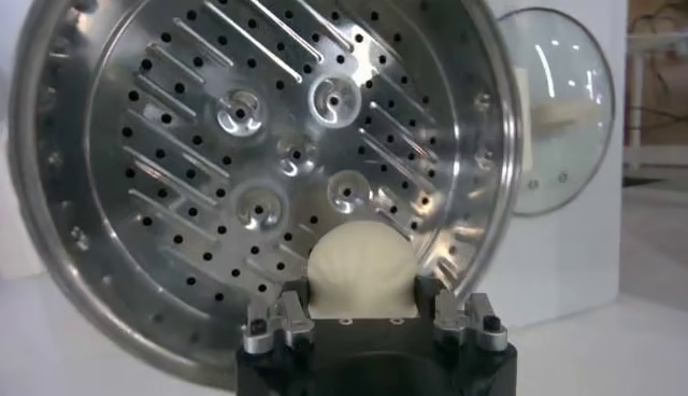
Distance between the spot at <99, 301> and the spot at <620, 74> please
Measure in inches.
It comes to 27.7 in.
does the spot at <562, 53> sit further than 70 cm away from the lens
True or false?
false
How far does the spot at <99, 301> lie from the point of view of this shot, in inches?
The camera is 7.4 in from the spot at <99, 301>.
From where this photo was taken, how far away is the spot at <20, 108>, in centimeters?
Close to 17.1 cm.
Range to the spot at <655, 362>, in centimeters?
Estimated at 45.7 cm.
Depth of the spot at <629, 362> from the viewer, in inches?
It's about 18.2 in away.
